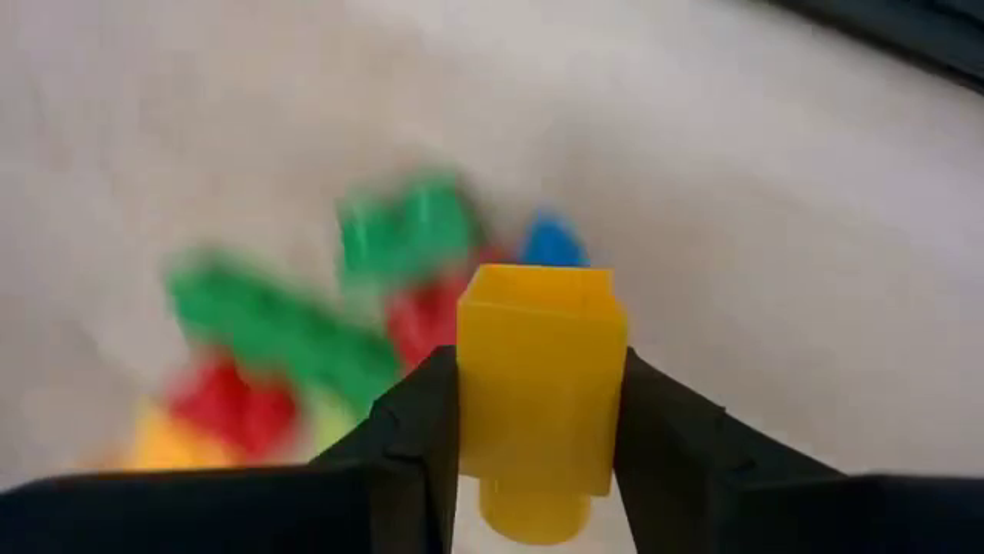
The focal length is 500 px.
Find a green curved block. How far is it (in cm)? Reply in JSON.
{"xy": [240, 313], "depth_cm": 23.7}
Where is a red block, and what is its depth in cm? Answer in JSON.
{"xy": [240, 410], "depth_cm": 25.4}
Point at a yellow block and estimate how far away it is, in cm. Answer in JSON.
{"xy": [541, 314], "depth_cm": 8.6}
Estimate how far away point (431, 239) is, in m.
0.21
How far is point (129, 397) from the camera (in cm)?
30.1
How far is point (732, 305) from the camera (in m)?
0.22
